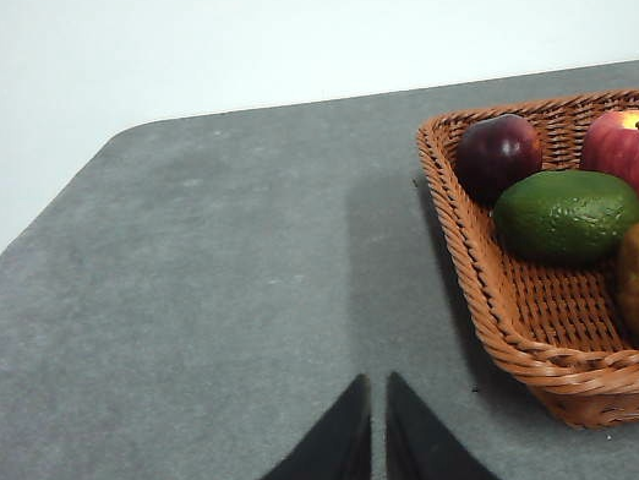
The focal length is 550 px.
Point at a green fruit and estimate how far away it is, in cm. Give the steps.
Position in the image: (567, 218)
Endpoints: (569, 170), (569, 265)
Size in pixels = 265 - 170 = 95 px
Physical size ≈ 5.6 cm
Depth = focal length · physical size / size in pixels = 550 · 5.6 / 95 = 32.4 cm
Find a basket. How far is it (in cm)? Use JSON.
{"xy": [547, 322], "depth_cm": 30.0}
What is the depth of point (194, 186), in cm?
52.2
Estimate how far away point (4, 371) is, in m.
0.326
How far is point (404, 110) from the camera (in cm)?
64.6
